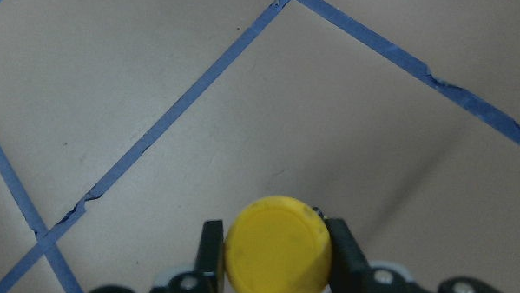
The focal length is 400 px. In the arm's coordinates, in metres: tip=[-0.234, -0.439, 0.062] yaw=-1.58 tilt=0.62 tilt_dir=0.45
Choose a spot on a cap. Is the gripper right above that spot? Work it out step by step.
Cap: at (279, 249)
Going straight down, the gripper lands at: (274, 248)
Offset right in the picture ≈ 0.007 m
Offset up in the picture ≈ -0.003 m
Picture right, in the arm's axes = (cos(yaw), sin(yaw)) = (cos(-1.58), sin(-1.58)) = (-0.009, -1.000)
Picture up, in the arm's axes = (-sin(yaw), cos(yaw)) = (1.000, -0.009)
Move = offset right · picture right + offset up · picture up = 0.007 · (-0.009, -1.000) + (-0.003) · (1.000, -0.009) = (-0.003, -0.007) m
New position = tip + move = (-0.234, -0.439) + (-0.003, -0.007) = (-0.237, -0.446) m
Length of the move = √((-0.003)² + (-0.007)²) = 0.008 m
Lined up (within 0.02 m)? 0.008 < 0.02, so yes
